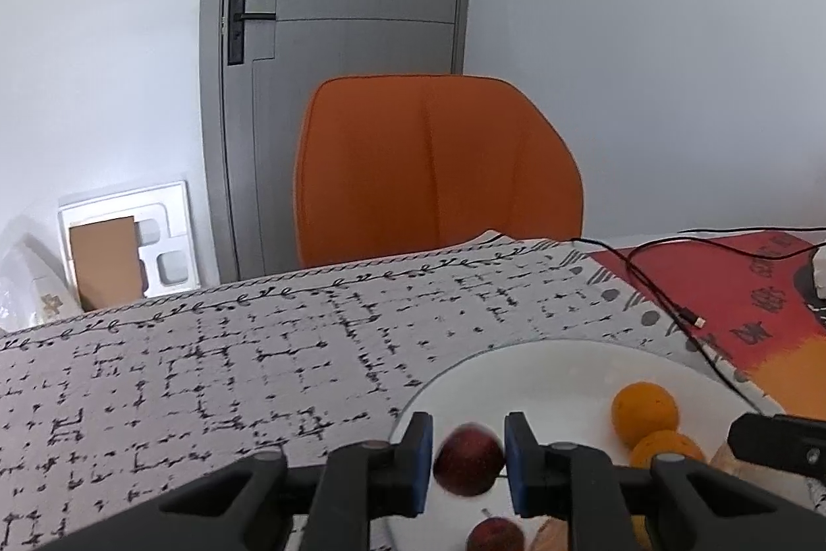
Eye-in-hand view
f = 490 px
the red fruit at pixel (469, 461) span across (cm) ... 1.7
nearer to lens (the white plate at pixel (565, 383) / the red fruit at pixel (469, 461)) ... red fruit
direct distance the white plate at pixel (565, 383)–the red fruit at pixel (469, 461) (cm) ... 16.1
